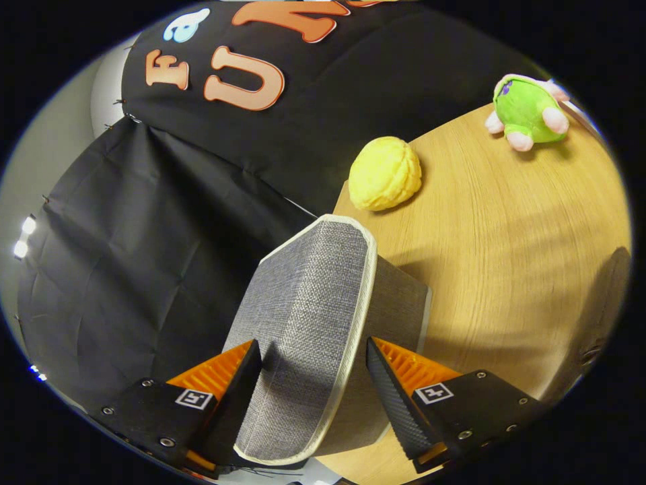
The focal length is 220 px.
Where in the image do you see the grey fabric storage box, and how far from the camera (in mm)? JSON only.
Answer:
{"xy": [404, 304], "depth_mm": 209}

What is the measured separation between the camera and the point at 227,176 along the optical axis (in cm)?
87.3

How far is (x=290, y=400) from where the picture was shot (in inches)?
4.21

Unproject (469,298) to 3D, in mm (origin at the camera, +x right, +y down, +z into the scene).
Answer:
(163, 68, 197)

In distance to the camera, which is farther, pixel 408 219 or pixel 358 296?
pixel 408 219

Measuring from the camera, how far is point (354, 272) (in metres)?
0.152

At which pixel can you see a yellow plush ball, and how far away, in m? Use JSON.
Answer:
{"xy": [383, 174], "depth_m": 0.354}

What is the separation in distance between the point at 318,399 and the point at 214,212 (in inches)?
35.95

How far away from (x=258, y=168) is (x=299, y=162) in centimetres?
22.4

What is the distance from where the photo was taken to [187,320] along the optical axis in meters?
0.706

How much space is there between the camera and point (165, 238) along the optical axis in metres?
0.735

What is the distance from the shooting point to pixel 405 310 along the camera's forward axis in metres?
0.209

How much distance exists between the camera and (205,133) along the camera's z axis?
76.8cm

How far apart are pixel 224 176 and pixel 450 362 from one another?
3.340 feet

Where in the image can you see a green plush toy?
[529, 110]

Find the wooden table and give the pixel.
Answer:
(513, 222)

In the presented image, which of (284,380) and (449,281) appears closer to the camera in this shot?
(284,380)

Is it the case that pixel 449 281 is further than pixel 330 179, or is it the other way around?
pixel 330 179

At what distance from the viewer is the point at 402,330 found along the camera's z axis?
197mm

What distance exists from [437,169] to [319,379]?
40.7 centimetres

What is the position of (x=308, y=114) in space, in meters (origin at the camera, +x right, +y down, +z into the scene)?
(-0.040, -0.474, 0.601)
